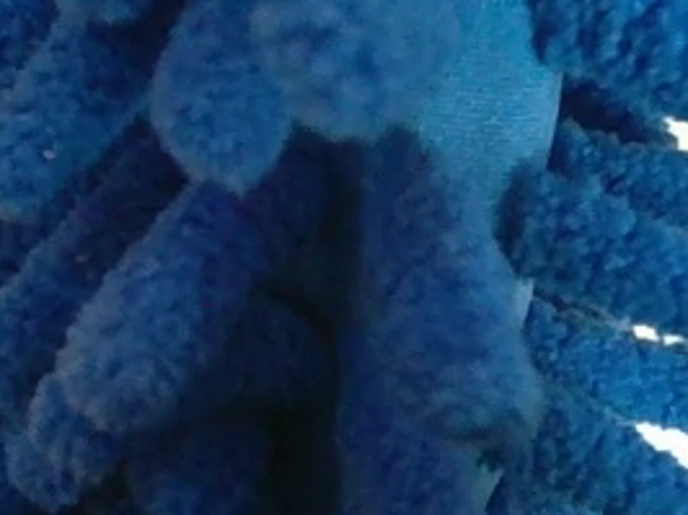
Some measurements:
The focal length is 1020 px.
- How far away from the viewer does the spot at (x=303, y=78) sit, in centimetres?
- about 6 centimetres
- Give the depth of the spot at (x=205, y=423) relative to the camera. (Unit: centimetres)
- about 7 centimetres
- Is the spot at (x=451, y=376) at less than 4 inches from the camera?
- yes
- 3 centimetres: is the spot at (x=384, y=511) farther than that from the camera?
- yes
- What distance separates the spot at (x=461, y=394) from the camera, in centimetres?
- about 6 centimetres
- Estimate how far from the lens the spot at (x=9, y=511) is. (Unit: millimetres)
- about 79 millimetres
